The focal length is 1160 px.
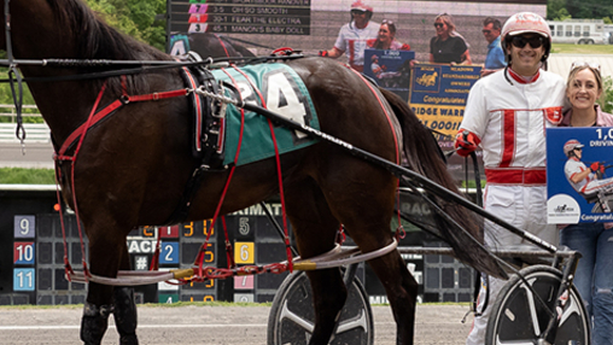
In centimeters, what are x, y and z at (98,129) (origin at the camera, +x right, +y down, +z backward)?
(-86, -18, -485)

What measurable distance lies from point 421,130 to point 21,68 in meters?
2.03

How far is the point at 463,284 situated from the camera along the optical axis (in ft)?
36.8

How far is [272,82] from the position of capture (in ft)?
17.5

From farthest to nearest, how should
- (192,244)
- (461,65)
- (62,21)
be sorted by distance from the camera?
1. (461,65)
2. (192,244)
3. (62,21)

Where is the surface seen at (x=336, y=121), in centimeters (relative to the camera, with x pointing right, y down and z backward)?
(14, -24, -546)

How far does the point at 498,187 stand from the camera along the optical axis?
5861mm

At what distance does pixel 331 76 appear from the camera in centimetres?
551

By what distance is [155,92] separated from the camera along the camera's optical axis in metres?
5.00

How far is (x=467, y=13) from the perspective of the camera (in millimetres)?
19830

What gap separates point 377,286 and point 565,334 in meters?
5.58

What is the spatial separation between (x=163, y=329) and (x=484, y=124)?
159 inches

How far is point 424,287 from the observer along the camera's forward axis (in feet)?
36.5

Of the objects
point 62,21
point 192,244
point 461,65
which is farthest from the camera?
point 461,65

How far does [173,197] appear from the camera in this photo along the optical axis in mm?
5025

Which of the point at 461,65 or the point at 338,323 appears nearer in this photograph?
the point at 338,323

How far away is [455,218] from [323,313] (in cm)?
79

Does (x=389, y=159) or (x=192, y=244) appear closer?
(x=389, y=159)

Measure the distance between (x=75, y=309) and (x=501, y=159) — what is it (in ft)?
18.3

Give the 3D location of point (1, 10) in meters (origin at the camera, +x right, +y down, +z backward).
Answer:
(-1.25, -0.66, -4.83)

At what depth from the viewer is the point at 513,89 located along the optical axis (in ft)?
19.0

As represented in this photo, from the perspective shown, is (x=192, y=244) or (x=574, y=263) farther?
(x=192, y=244)

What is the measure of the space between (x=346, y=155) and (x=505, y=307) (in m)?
1.00
